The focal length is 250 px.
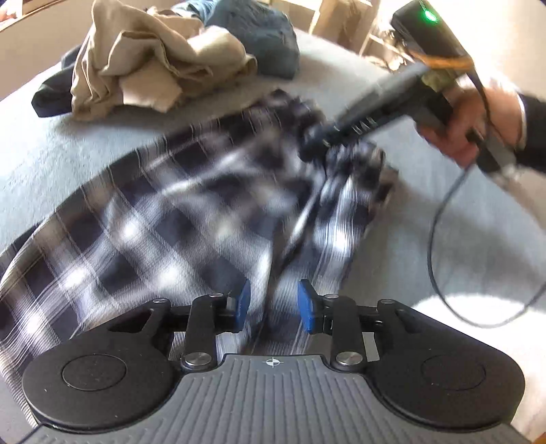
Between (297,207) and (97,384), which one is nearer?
(97,384)

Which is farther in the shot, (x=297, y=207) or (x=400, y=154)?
(x=400, y=154)

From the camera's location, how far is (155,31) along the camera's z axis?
0.185m

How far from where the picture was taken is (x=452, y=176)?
1.320 ft

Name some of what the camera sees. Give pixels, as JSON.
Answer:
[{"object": "grey bed", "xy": [51, 153]}, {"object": "black cable", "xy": [430, 247]}]

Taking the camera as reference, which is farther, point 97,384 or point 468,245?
point 468,245

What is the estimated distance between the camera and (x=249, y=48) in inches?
12.38

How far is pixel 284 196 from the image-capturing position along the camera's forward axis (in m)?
0.244

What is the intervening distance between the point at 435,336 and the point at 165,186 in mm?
228

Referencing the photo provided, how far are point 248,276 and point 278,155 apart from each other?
144 millimetres

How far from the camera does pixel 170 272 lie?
18.1cm

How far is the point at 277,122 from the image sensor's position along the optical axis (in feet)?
1.001

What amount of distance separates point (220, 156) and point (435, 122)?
9.11 inches

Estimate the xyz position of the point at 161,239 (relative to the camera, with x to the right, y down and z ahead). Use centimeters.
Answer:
(-8.9, 1.0, 19.3)

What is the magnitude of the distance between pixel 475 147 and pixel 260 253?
25.6 centimetres

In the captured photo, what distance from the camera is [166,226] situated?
0.199m

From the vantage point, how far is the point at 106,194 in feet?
0.648

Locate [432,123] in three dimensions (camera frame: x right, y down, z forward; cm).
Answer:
(16.8, -10.9, 21.4)
